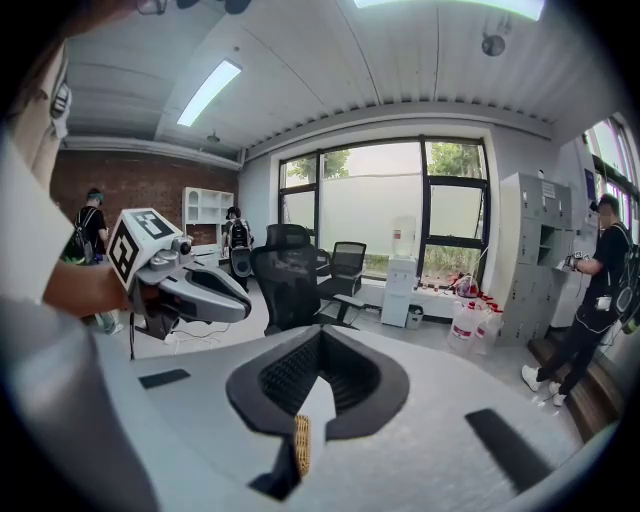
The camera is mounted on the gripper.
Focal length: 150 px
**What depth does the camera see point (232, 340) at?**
1.40 m.

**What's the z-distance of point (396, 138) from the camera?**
1.87 m.

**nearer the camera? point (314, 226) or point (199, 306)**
Point (199, 306).

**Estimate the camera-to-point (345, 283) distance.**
1.99 m.

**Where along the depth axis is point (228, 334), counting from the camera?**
1.47 m.

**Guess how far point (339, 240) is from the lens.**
2.60 m.

